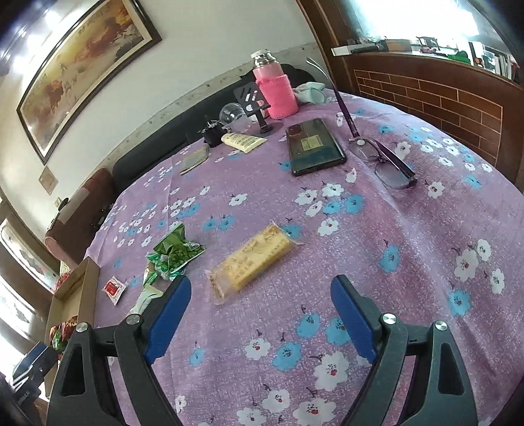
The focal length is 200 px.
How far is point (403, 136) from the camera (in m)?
0.194
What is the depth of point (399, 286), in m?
0.111
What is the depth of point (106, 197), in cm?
137.5
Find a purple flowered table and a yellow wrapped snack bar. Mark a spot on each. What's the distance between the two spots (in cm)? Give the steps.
Purple flowered table: at (409, 262), depth ≈ 11.3 cm
Yellow wrapped snack bar: at (251, 262), depth ≈ 18.0 cm
Difference across the image ≈ 11.5 cm
Depth difference = 18.0 - 11.3 = 6.7 cm
Total distance = √(difference across the image² + depth difference²) = √(11.5² + 6.7²) = 13.3 cm
